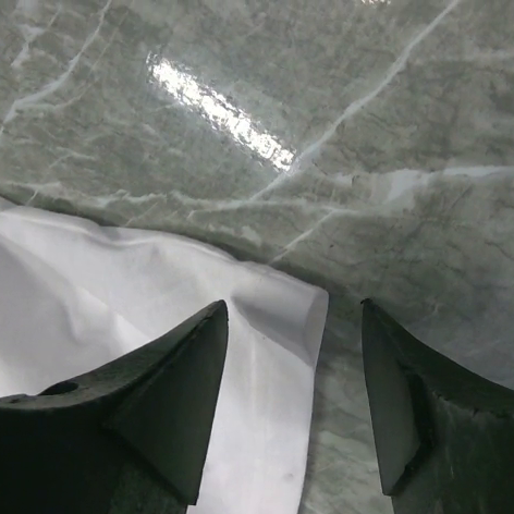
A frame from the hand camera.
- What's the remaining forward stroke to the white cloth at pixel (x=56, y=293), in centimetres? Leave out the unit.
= 3.2
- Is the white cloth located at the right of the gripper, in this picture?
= no
